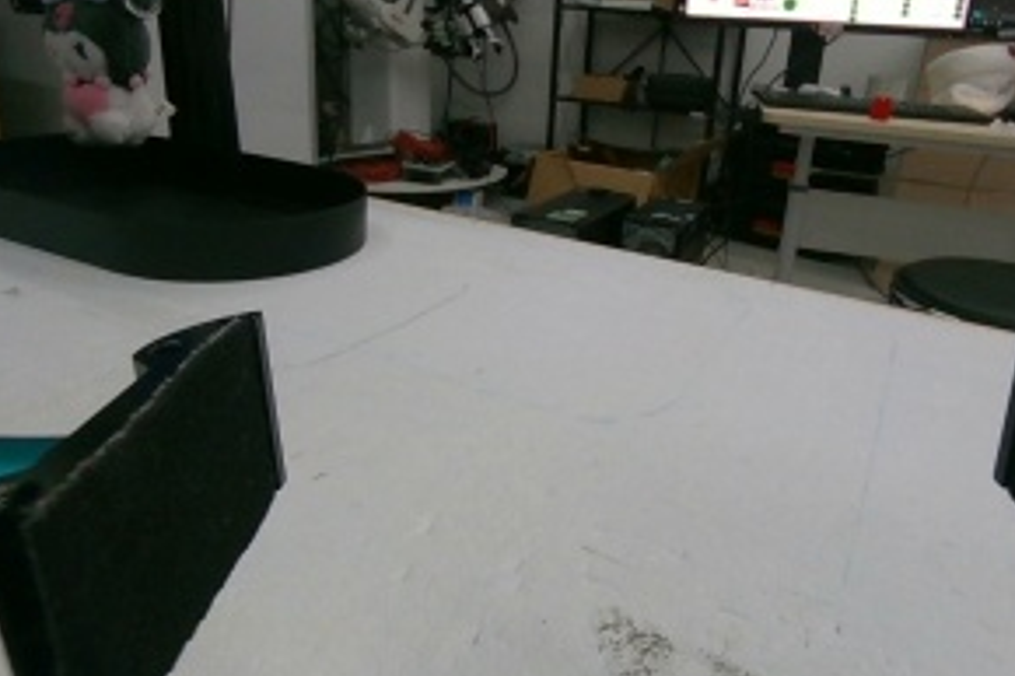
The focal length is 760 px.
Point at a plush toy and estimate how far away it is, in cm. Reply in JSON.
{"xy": [117, 110], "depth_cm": 50.9}
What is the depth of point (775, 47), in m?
3.074
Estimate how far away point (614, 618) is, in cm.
18.2
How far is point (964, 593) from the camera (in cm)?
19.7
